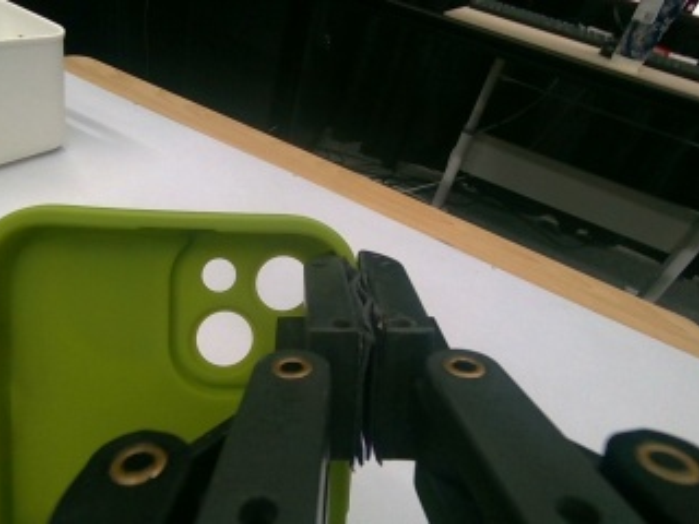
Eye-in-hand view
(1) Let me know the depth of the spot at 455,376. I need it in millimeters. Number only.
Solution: 69
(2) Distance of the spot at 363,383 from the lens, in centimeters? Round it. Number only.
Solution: 8
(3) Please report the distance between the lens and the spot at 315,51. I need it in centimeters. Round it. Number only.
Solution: 146
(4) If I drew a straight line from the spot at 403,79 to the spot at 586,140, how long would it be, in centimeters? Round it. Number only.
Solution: 73
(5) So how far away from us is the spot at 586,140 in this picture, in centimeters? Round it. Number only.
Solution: 176
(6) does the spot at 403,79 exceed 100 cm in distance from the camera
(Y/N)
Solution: Y
